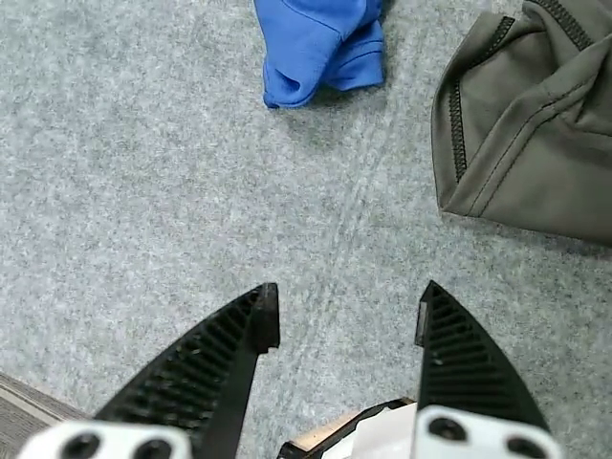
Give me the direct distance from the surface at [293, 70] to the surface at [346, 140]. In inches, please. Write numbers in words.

two inches

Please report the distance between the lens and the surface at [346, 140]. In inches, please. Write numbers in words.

eleven inches

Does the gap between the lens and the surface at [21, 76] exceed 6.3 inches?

yes

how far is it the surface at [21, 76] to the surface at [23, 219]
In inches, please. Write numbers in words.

four inches

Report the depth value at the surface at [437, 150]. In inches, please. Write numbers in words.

ten inches

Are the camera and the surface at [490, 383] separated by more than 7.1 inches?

no

